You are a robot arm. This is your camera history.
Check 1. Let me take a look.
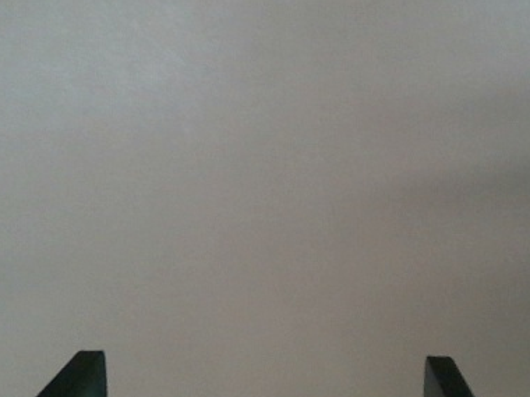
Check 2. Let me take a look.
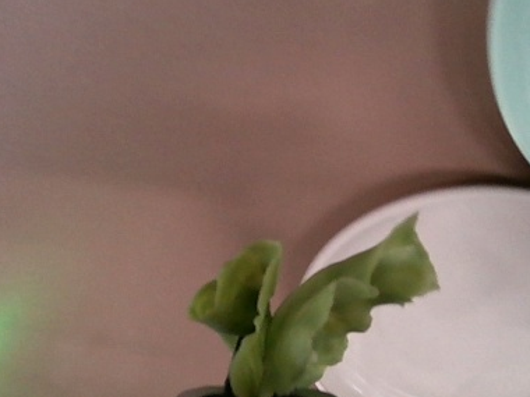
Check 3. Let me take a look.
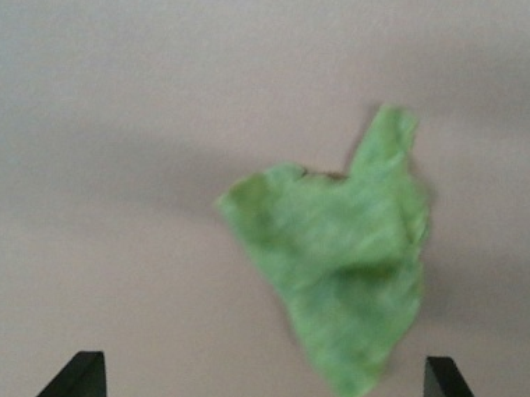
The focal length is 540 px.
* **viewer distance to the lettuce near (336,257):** 25 centimeters
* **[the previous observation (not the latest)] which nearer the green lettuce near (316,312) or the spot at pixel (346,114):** the green lettuce near (316,312)
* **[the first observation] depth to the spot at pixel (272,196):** 61 centimeters
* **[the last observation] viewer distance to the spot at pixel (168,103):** 25 centimeters
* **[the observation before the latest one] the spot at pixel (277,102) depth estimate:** 26 centimeters
